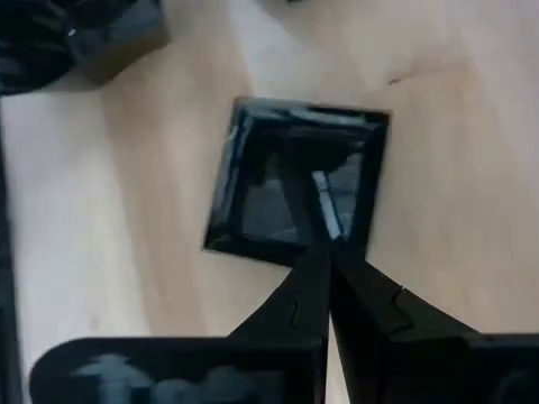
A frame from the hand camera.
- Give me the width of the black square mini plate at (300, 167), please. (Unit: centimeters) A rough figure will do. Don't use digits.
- Seven centimetres
